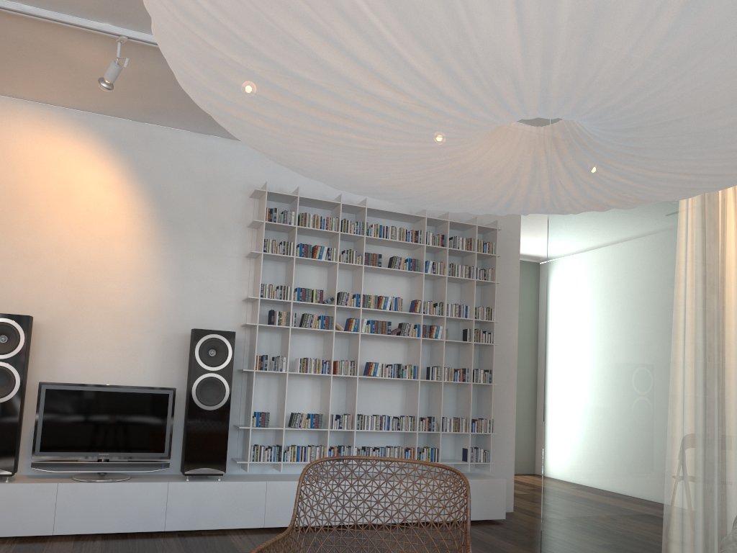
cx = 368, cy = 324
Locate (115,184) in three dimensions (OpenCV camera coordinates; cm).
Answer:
(-176, -97, 443)

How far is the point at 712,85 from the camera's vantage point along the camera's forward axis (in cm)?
92

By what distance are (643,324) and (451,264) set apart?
2.78m

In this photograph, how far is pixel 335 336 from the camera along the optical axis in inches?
195

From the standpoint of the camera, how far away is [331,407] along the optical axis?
490 cm

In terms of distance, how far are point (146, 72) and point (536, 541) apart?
3931mm

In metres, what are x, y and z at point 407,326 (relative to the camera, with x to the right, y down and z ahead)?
(0.31, 0.02, 4.96)

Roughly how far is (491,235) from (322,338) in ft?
5.61

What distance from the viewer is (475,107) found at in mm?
1022

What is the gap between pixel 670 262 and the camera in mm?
2357

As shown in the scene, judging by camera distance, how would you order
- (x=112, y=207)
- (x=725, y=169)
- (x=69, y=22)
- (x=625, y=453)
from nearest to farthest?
(x=725, y=169)
(x=625, y=453)
(x=69, y=22)
(x=112, y=207)

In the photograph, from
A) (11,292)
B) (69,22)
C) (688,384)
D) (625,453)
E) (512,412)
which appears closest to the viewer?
(688,384)

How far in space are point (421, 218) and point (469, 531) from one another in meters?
3.22

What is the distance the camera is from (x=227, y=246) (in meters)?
4.69

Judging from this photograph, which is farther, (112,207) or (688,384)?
(112,207)

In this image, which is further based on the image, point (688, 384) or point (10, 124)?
point (10, 124)

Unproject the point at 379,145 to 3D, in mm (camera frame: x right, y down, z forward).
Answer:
(21, -335, 1194)

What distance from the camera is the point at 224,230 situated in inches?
185

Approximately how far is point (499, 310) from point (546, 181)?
13.9 ft

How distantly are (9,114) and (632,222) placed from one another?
155 inches

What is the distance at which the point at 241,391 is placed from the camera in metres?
4.65

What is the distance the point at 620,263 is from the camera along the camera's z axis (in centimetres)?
259

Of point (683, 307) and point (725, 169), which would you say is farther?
point (683, 307)
